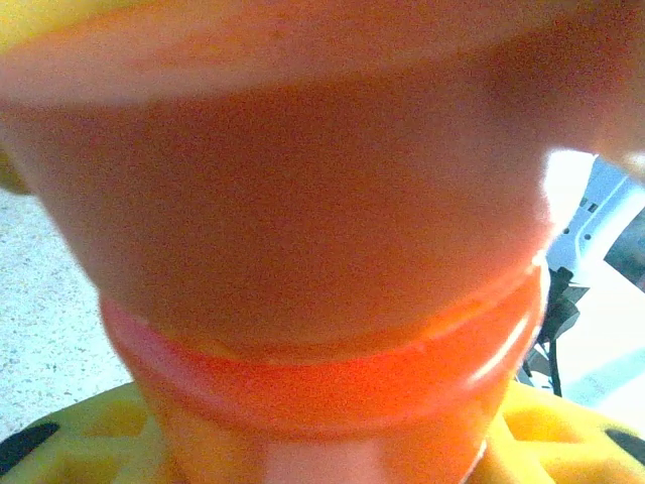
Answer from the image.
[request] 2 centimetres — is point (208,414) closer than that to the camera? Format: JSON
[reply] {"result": false}
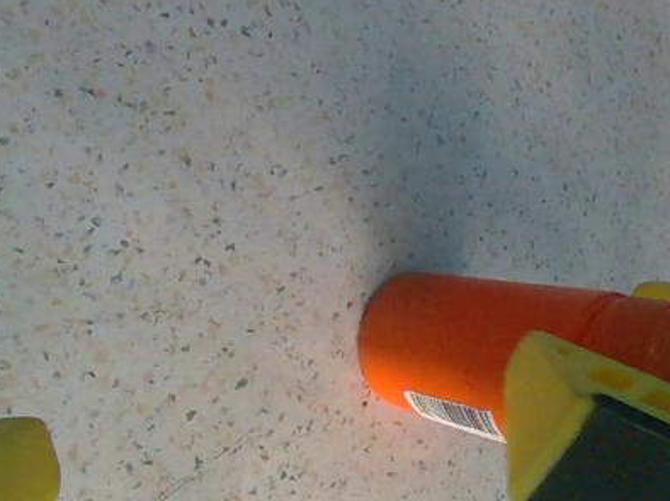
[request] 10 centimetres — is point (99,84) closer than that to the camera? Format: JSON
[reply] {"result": false}
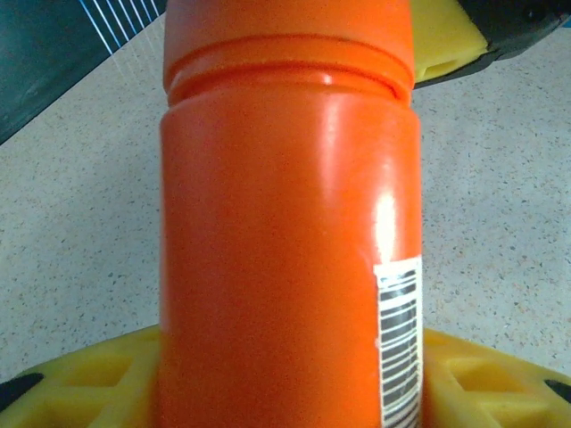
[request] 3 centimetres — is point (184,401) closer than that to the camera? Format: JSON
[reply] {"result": false}
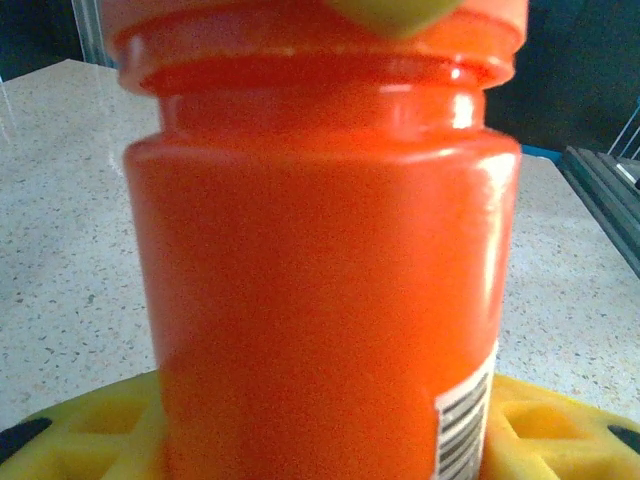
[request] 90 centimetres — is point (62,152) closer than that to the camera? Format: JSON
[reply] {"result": true}
